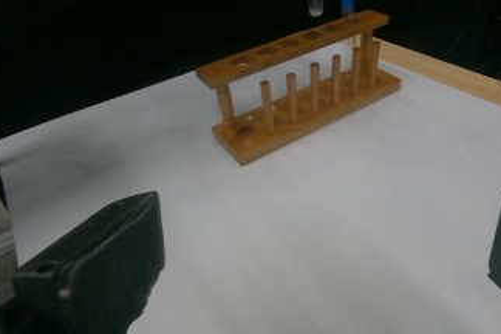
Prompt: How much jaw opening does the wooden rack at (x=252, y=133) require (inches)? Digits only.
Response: 4.1

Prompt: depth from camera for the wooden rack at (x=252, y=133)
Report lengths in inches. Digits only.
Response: 14.4

